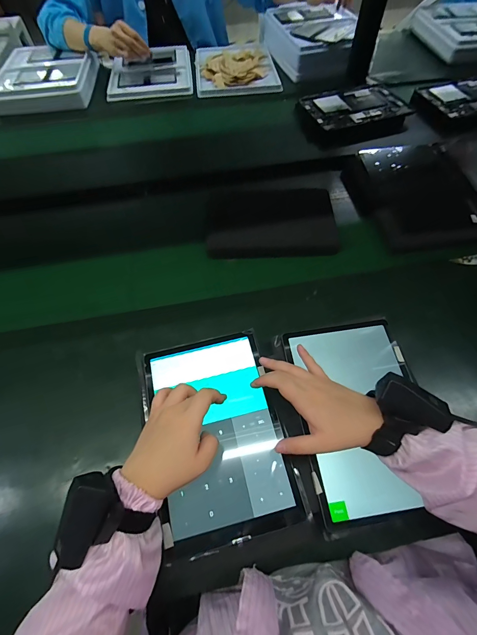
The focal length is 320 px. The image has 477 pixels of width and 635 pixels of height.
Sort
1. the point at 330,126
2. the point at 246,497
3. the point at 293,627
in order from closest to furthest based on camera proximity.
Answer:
the point at 293,627 < the point at 246,497 < the point at 330,126

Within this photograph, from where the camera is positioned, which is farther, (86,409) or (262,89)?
(262,89)

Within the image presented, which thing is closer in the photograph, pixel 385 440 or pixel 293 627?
pixel 293 627

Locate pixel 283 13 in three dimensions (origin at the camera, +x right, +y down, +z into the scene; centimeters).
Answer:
(15.5, -105.9, 109.7)

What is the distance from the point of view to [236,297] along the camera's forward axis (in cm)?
54.5

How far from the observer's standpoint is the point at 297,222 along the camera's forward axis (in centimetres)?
56.2

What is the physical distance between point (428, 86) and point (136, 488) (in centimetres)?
116.2

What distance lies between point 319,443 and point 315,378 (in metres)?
0.080

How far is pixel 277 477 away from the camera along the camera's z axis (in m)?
0.389

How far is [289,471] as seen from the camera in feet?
1.285

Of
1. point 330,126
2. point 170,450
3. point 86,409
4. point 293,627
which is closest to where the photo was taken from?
point 293,627

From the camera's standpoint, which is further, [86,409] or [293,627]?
[86,409]

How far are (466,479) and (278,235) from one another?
0.428 metres

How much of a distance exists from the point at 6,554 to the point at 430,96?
4.181 ft

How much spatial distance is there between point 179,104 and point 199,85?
99 millimetres

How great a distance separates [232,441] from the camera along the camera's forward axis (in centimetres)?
40.8

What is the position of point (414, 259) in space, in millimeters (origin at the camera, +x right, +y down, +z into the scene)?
(340, -113, 610)

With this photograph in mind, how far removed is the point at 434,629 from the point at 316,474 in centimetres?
18.0

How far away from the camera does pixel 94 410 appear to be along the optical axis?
456 mm

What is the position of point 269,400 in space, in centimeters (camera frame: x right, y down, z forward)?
(4.3, 11.5, 43.5)

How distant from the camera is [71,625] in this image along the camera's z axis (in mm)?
265

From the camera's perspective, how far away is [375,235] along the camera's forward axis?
24.73 inches

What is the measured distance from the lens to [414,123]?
83.8cm
